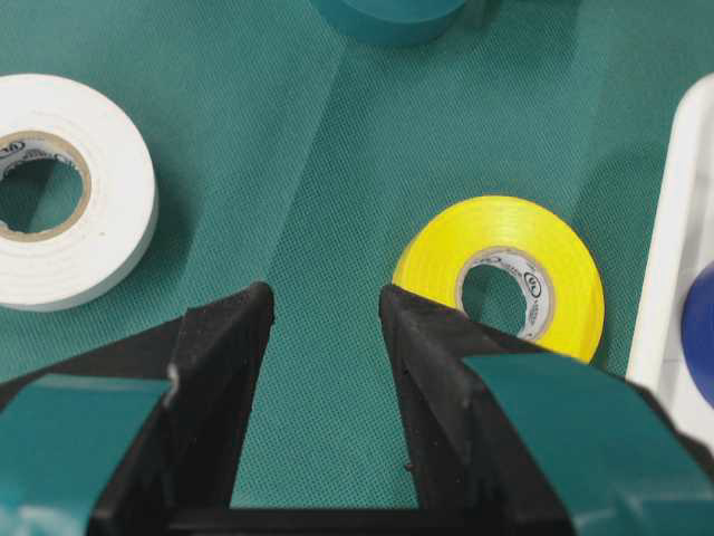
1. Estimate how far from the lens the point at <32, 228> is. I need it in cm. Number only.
24.5
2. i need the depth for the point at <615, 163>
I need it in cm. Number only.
29.1
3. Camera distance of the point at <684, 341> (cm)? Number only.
27.5
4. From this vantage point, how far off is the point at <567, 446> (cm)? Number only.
7.9
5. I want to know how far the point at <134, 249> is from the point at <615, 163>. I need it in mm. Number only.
189
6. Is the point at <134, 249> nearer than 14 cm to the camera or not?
Nope
